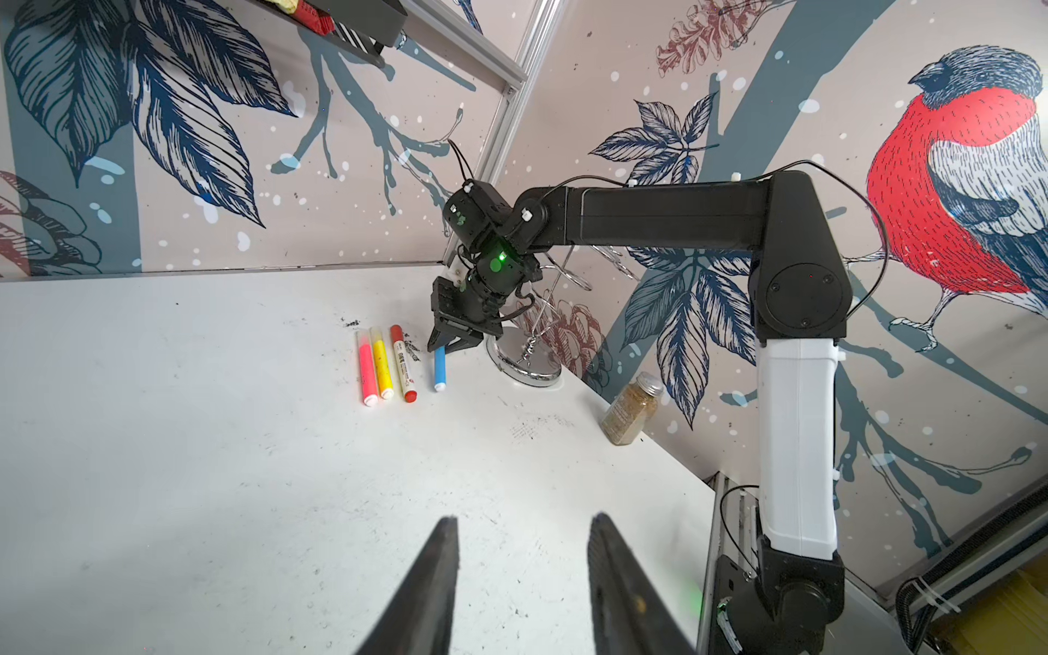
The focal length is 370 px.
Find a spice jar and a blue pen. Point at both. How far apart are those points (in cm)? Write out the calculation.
Spice jar: pixel (635, 405), depth ≈ 58.5 cm
Blue pen: pixel (438, 356), depth ≈ 52.3 cm
Difference in the image plane ≈ 30.9 cm
Depth difference = 58.5 − 52.3 = 6.2 cm
Total distance = √(difference in the image plane² + depth difference²) = √(30.9² + 6.2²) = 31.5 cm
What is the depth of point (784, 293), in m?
0.292
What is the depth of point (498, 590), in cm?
33.9
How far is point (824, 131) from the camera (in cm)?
53.5
